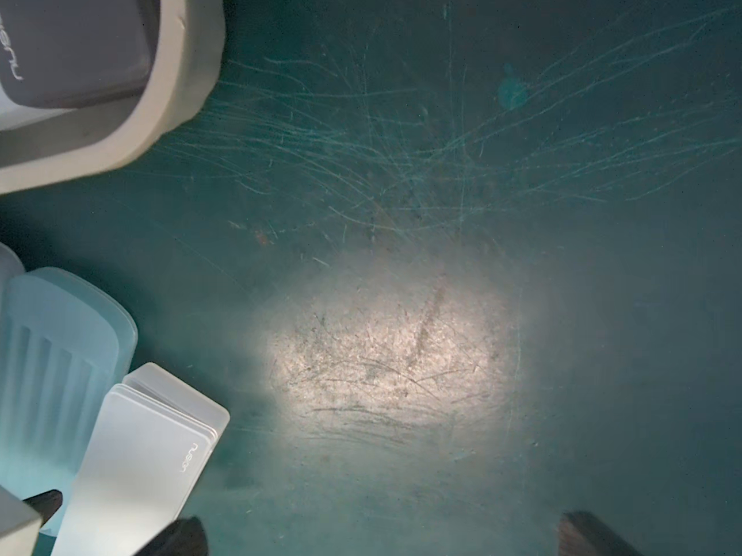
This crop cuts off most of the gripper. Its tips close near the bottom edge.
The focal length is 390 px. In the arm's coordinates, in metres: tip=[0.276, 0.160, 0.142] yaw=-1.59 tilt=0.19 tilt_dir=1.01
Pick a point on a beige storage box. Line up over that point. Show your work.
Beige storage box: at (158, 117)
Spot straight below the gripper: (414, 335)
Error right in the picture ≈ -0.091 m
Error up in the picture ≈ 0.097 m
Picture right, in the arm's axes = (cos(yaw), sin(yaw)) = (cos(-1.59), sin(-1.59)) = (-0.019, -1.000)
Picture up, in the arm's axes = (-sin(yaw), cos(yaw)) = (1.000, -0.019)
Move = error right × picture right + error up × picture up = -0.091 × (-0.019, -1.000) + 0.097 × (1.000, -0.019) = (0.099, 0.089) m
New position = tip + move = (0.276, 0.160) + (0.099, 0.089) = (0.375, 0.249) m
Length of the move = √(0.099² + 0.089²) = 0.133 m
Lined up to begin with (within 0.02 m)? 0.133 ≥ 0.02, so no
